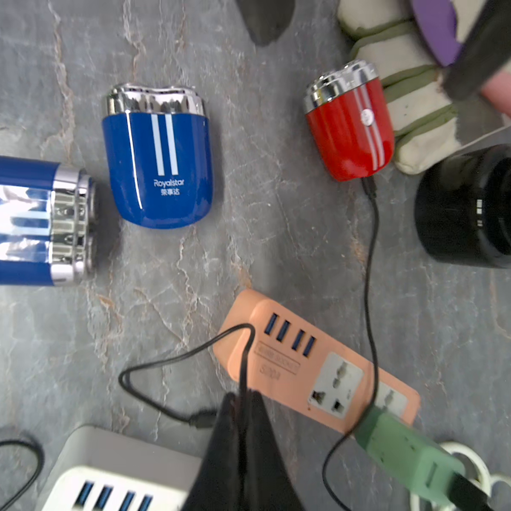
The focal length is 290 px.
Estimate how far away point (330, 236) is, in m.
0.221
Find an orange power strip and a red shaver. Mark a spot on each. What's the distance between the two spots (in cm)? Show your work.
Orange power strip: at (313, 368), depth ≈ 18.4 cm
Red shaver: at (351, 133), depth ≈ 18.6 cm
Difference in the image plane ≈ 14.4 cm
Depth difference = 18.6 − 18.4 = 0.2 cm
Straight-line distance = √(difference in the image plane² + depth difference²) = √(14.4² + 0.2²) = 14.4 cm
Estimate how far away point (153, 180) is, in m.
0.145
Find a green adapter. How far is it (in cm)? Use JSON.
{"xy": [406, 450], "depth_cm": 16.5}
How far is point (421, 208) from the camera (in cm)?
24.5
